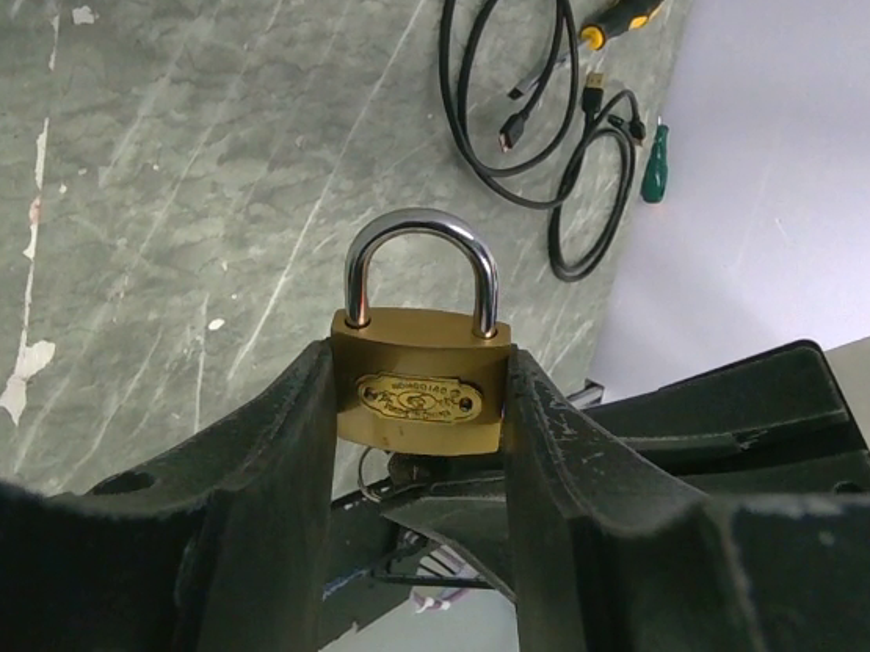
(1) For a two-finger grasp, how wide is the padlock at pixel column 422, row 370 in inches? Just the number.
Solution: 1.4
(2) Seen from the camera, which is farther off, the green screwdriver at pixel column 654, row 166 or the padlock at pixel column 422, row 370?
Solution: green screwdriver
